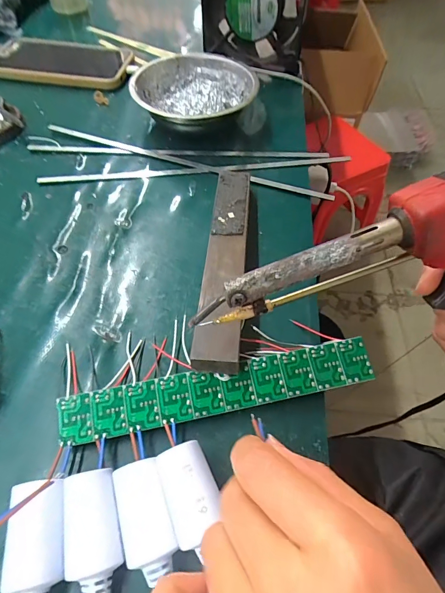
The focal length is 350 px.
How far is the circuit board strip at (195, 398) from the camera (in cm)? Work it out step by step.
Endpoints: (57, 424), (369, 358)
True size ≈ 19.2 cm
Apparent size = √((369 − 57)² + (424 − 358)²) = 319 px
Depth = focal length × true size ÷ apparent size = 350 × 19.2 ÷ 319 = 21.1 cm
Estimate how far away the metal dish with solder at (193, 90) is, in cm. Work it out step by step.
Endpoints: (128, 88), (259, 88)
True size ≈ 14.3 cm
Apparent size = 259 − 128 = 131 px
Depth = focal length × true size ÷ apparent size = 350 × 14.3 ÷ 131 = 38.2 cm
